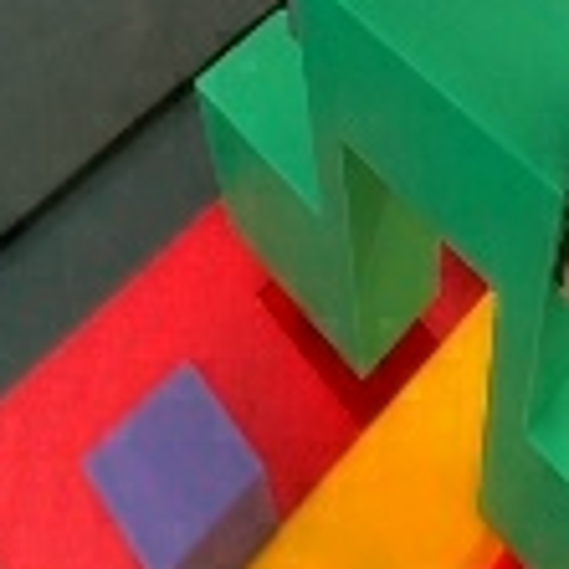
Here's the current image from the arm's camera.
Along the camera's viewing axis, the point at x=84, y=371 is 0.266 m out.
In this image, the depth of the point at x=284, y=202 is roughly 0.217 m.
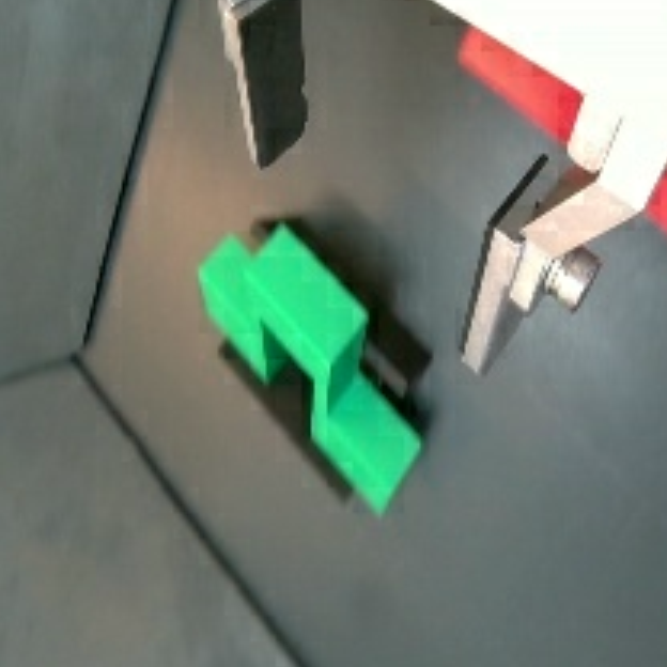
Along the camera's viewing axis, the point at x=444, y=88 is 0.288 m out.
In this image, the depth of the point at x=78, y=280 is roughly 0.445 m.
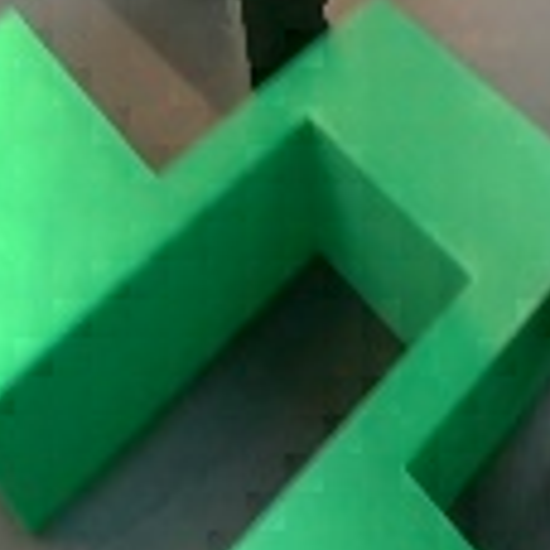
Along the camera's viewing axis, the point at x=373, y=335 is 0.155 m out.
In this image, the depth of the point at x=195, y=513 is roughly 0.141 m.
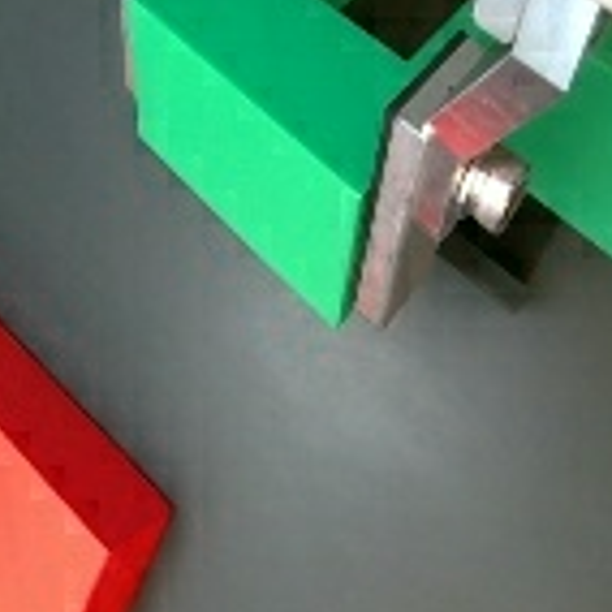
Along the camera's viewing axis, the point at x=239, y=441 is 0.264 m out.
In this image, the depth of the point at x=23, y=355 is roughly 0.280 m.
